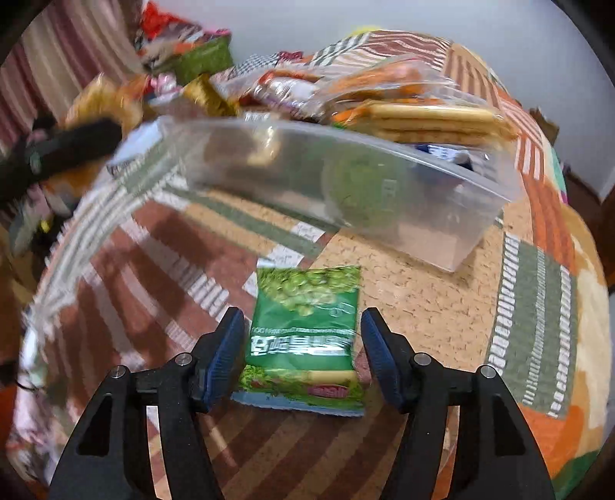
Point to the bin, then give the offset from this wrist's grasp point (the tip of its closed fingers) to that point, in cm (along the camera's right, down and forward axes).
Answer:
(384, 192), offset (4.0, -6.7, -2.1)

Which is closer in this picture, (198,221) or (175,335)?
(175,335)

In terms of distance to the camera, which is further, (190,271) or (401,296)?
(190,271)

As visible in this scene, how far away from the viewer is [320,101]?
0.127 m

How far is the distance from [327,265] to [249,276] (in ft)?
0.152

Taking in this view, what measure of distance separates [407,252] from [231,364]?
11.5 centimetres

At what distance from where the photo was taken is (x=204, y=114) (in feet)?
0.425

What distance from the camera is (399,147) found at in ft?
0.279

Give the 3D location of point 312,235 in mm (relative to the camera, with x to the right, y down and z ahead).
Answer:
(8, -13, 151)

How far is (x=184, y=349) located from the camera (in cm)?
11.6

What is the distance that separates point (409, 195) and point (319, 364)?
0.085 metres

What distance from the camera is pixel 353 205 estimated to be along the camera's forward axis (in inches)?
5.14

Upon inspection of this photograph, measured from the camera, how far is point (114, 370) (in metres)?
0.058

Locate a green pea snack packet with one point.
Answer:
[303, 339]

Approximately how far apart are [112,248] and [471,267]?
303 mm

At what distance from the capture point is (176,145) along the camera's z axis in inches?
6.69

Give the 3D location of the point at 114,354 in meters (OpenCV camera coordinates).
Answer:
(-0.131, 0.070, 0.119)

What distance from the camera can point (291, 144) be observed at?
0.373ft

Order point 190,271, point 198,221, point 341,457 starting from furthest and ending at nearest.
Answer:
point 198,221 > point 190,271 > point 341,457
